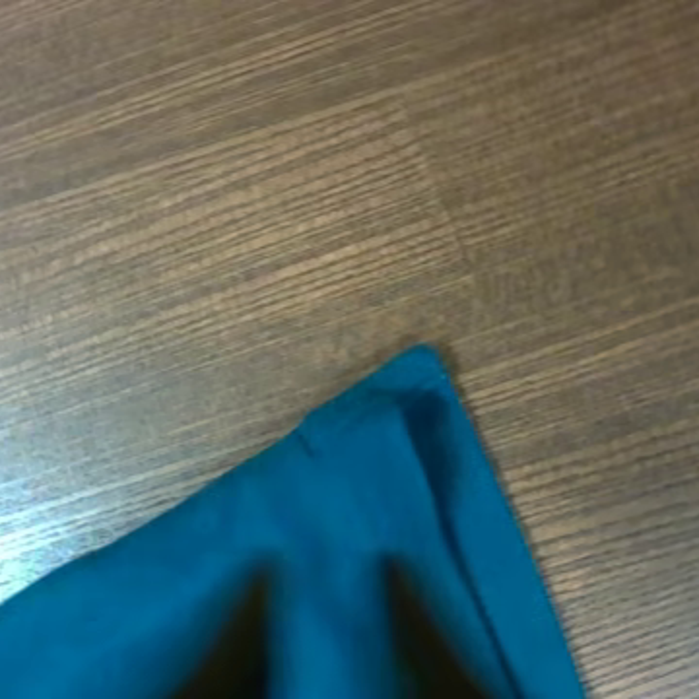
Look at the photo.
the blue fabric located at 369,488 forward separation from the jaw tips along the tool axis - 0.066 m
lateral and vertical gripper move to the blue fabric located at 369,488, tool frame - right by 0.008 m and down by 0.033 m
